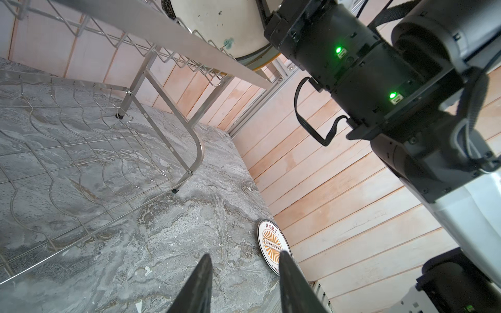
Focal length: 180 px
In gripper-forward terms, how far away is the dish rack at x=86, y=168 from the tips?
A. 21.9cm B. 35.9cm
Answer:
A.
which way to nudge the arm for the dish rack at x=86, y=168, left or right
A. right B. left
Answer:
B.
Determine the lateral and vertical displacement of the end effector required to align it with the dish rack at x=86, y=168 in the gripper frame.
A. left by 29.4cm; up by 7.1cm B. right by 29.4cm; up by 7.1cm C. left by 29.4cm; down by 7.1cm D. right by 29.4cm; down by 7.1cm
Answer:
C.
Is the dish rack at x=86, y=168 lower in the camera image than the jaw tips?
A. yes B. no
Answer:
B.
